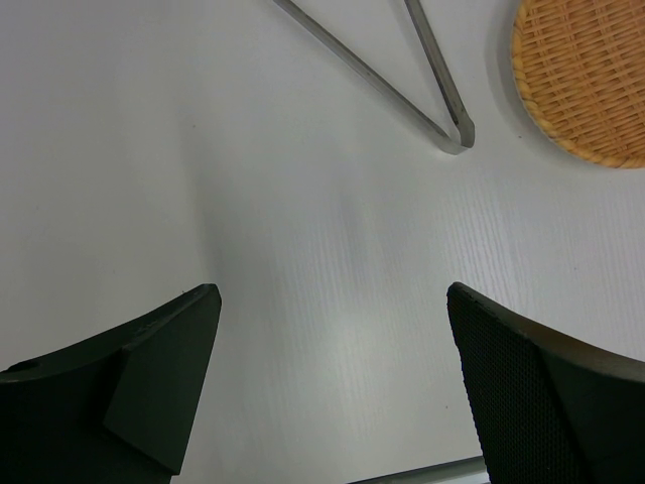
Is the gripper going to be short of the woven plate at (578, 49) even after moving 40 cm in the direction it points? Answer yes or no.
No

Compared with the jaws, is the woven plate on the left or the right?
Right

